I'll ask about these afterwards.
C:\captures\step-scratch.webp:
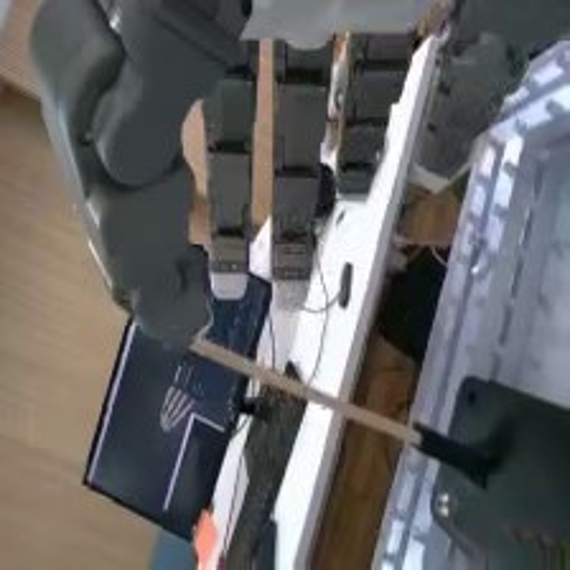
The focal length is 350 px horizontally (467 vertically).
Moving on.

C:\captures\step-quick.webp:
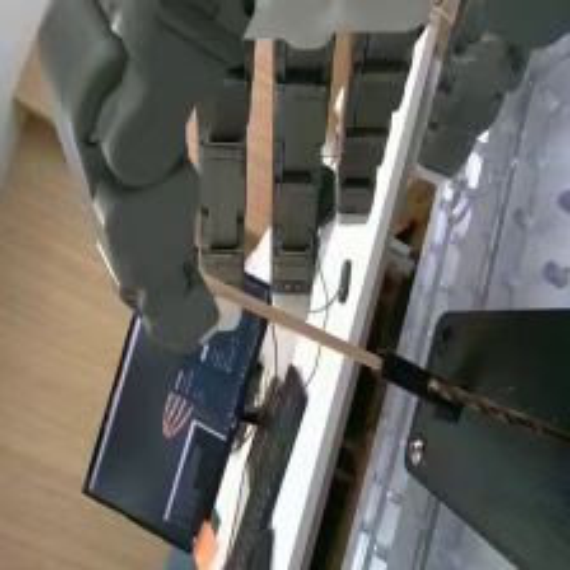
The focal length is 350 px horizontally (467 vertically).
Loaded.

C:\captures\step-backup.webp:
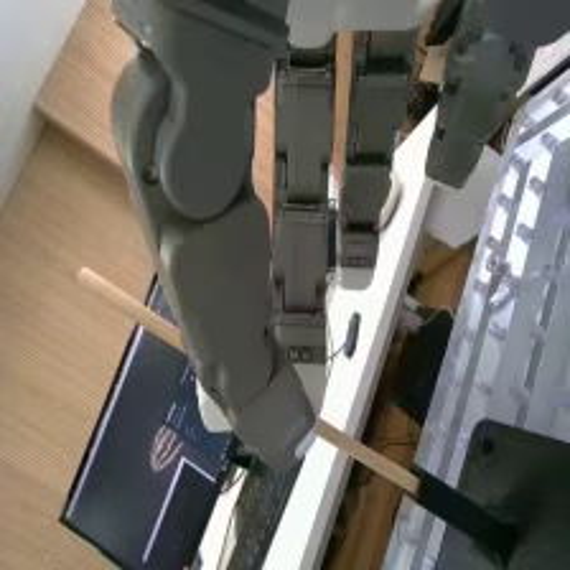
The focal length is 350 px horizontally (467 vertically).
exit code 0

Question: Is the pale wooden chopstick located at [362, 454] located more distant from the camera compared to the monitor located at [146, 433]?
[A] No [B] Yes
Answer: [A] No

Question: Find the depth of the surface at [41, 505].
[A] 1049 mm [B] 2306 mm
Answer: [B] 2306 mm

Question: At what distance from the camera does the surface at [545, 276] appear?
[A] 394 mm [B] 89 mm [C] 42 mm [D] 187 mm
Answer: [D] 187 mm

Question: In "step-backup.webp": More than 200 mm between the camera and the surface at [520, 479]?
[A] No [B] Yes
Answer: [A] No

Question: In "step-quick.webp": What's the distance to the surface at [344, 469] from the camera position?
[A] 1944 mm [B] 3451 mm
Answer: [A] 1944 mm

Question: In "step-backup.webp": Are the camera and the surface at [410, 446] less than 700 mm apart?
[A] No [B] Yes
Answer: [A] No

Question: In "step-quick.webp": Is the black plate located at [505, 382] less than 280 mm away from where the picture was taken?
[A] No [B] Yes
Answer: [B] Yes

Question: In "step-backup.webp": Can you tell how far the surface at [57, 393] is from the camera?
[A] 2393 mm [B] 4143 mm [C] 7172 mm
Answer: [A] 2393 mm

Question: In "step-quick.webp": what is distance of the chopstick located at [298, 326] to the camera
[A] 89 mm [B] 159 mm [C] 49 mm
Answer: [B] 159 mm

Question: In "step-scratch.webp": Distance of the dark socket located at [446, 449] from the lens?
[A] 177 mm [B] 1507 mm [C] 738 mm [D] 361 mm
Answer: [A] 177 mm

